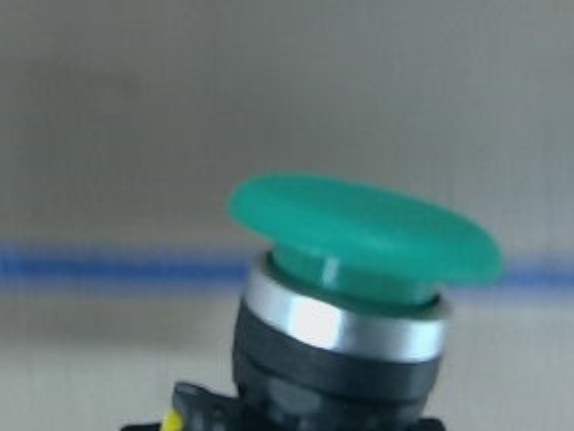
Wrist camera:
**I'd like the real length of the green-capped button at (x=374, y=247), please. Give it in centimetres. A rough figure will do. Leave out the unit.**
4

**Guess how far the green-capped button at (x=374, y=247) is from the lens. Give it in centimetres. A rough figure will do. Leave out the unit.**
13

